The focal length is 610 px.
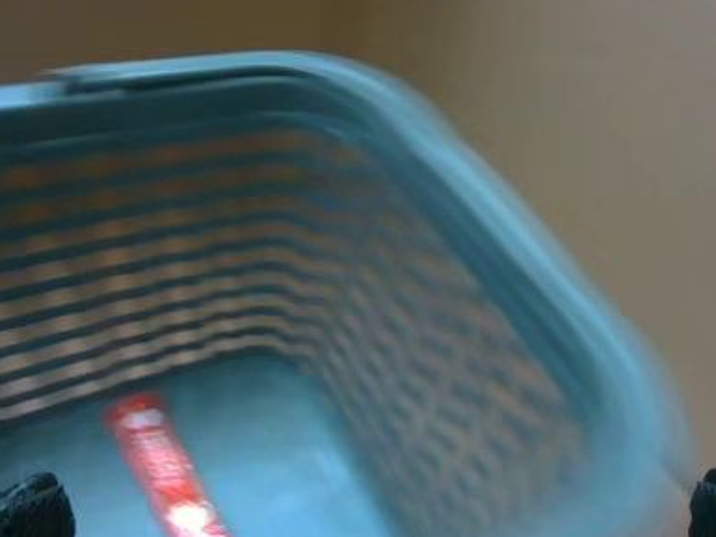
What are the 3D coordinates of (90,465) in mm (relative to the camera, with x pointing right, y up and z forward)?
(-189, -139, 427)

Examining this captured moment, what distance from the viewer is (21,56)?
55.4 cm

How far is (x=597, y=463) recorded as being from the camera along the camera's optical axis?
0.22 meters

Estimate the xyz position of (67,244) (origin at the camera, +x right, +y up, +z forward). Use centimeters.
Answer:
(-17.2, 1.4, 36.6)

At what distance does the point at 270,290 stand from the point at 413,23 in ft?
1.23

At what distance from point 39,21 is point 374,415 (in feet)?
1.46

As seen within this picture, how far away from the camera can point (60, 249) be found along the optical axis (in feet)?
1.20

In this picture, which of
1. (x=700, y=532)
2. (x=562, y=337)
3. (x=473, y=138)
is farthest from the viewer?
(x=473, y=138)

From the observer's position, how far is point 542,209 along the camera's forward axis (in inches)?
23.44

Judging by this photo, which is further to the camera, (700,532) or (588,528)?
(588,528)

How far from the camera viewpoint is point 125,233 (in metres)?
0.38

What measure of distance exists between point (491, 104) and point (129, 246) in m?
0.39

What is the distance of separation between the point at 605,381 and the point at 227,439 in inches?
12.10

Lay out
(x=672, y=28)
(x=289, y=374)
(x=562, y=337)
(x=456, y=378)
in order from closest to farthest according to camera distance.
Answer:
(x=562, y=337) < (x=456, y=378) < (x=672, y=28) < (x=289, y=374)

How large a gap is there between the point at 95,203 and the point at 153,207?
0.03 meters

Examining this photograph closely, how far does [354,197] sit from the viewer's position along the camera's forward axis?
393 millimetres

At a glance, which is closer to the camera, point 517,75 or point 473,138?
point 517,75

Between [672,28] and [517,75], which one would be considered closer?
[672,28]

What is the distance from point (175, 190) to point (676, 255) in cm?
38.8

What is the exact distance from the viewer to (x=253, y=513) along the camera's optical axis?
16.78 inches

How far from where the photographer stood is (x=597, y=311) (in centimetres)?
27.2

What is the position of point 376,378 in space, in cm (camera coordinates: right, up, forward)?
(1.4, -7.8, 42.8)

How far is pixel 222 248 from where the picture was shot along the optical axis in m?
0.43
